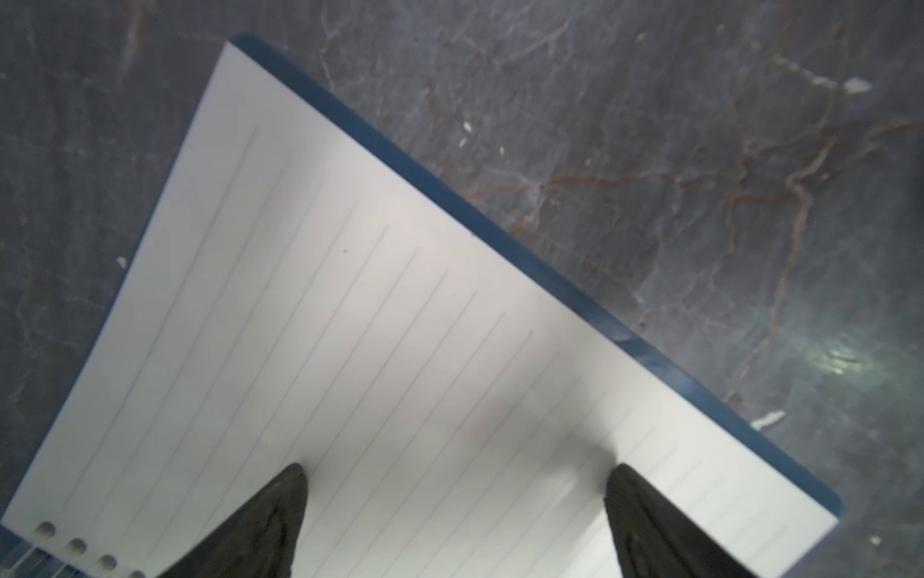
State the distance between the gripper fingertips and the lined page. -> roughly 5.5 centimetres
